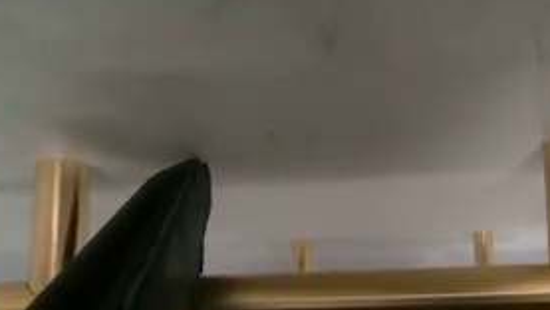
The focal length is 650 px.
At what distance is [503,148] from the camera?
0.127 m

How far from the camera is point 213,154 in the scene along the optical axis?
0.446 ft

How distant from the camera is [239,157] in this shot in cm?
13.9

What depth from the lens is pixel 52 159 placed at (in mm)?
141

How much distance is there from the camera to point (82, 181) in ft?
0.472

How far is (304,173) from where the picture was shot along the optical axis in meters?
0.151

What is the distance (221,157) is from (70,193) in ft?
0.099

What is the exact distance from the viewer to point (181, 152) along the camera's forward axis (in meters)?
0.134

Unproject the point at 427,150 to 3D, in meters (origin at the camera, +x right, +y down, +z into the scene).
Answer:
(0.031, -0.001, 0.130)

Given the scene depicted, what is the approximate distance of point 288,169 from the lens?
14.7cm

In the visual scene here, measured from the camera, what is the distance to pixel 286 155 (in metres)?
0.137

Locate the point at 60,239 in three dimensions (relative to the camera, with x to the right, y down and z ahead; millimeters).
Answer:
(-41, 17, 139)

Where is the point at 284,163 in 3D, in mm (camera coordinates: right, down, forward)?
(3, 2, 142)
